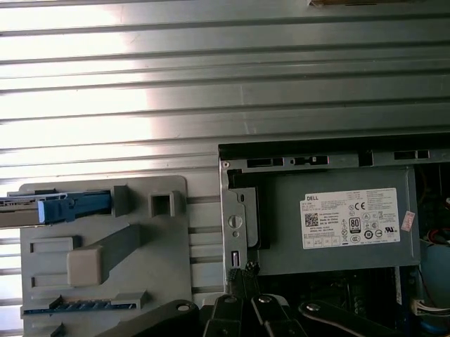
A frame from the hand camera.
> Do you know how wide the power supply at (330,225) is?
Close to 10.8 cm.
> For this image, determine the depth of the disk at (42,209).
The depth is 20.3 cm.
